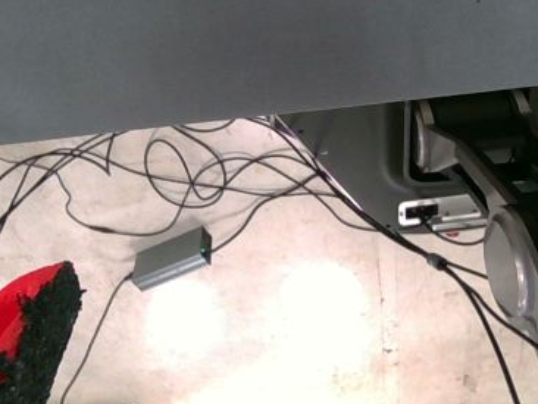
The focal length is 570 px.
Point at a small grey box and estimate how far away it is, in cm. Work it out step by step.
Position in the image: (180, 254)
Endpoints: (132, 274), (211, 242)
Size in pixels = sqrt((211 - 132)**2 + (274 - 242)**2) = 85 px
Actual size ~ 21.5 cm
Depth = focal length * actual size / size in pixels = 570 * 21.5 / 85 = 144.2 cm
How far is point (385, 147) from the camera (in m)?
0.931
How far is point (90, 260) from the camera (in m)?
1.483
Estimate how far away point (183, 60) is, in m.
0.226
